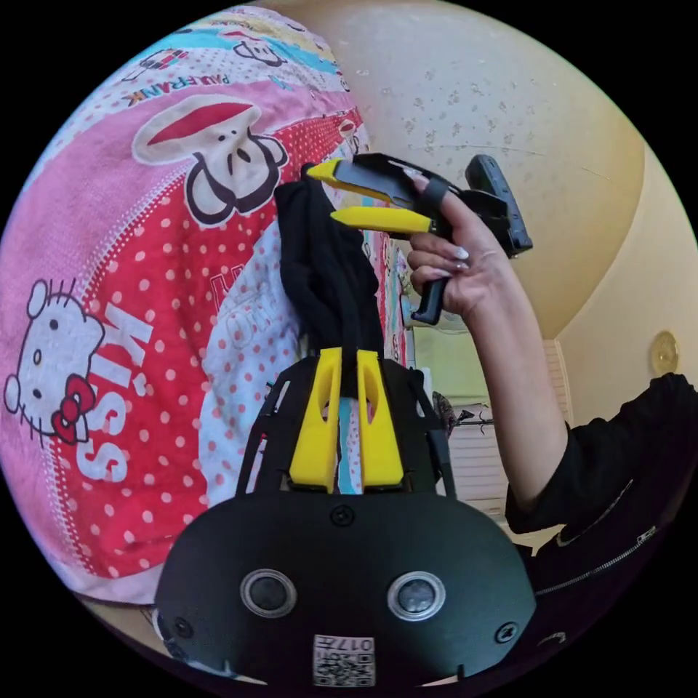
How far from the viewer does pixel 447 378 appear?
7.819 feet

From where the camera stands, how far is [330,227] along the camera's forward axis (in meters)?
0.269

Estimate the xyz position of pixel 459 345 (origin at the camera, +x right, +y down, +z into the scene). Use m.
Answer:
(1.422, -0.140, 2.473)

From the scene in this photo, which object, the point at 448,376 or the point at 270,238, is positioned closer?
the point at 270,238

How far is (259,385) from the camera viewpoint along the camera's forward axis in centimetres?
20.4

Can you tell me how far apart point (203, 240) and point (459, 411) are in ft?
9.236

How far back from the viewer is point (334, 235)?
0.284 meters

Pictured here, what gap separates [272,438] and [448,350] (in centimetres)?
273.7

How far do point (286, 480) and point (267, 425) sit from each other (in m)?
0.024

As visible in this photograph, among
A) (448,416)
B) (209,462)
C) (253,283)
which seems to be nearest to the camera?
(209,462)

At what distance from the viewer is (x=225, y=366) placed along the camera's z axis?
0.543 ft

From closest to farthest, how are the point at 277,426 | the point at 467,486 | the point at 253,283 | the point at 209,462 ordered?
the point at 277,426 < the point at 209,462 < the point at 253,283 < the point at 467,486

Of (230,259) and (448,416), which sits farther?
(448,416)

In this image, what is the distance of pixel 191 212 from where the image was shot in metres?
0.115

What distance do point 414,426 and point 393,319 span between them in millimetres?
1168

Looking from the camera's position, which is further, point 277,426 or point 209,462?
point 209,462

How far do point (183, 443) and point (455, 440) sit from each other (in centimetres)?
291.4

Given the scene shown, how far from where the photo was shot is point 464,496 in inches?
84.06

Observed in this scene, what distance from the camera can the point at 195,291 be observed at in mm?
135

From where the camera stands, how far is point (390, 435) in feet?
0.244

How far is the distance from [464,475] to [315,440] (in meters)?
3.075

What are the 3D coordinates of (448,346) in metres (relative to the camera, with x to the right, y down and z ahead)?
(1.281, -0.120, 2.496)

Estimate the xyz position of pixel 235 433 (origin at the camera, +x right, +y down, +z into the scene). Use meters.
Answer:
(-0.104, 0.071, 0.162)
